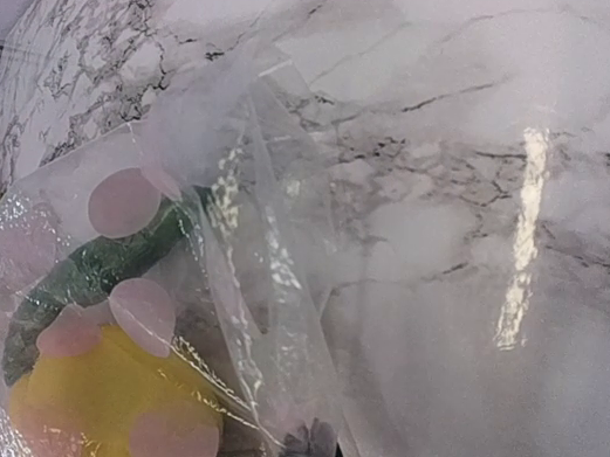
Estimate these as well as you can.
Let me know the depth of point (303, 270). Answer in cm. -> Estimated at 12 centimeters.
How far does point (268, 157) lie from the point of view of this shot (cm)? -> It's about 13 centimeters away.
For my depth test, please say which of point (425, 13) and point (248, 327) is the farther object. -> That's point (248, 327).
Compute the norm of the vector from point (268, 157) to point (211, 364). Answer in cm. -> Close to 7 centimeters.
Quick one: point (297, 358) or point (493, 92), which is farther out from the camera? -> Point (297, 358) is farther.
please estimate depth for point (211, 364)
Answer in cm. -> Somewhere near 12 centimeters.
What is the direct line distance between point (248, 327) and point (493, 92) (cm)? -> Best guess: 10 centimeters.
